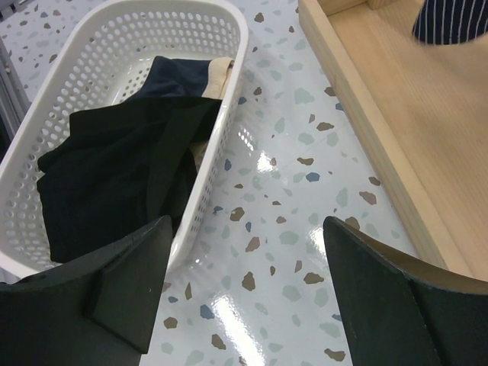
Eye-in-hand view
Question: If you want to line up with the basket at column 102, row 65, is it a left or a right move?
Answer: left

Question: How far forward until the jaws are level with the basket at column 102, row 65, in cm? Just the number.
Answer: 31.8

